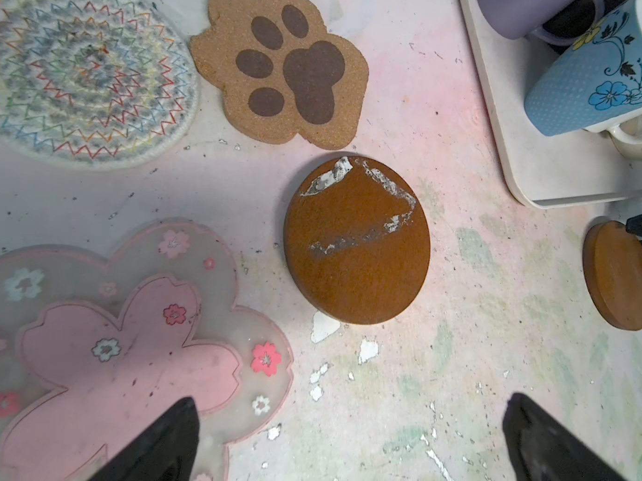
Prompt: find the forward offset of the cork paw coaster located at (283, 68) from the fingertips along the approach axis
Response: Still 7.2 inches.

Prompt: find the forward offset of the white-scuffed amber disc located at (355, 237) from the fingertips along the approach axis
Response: Still 4.9 inches.

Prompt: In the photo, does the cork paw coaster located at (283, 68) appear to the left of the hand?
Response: Yep

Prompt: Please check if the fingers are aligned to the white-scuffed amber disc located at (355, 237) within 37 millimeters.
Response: Yep

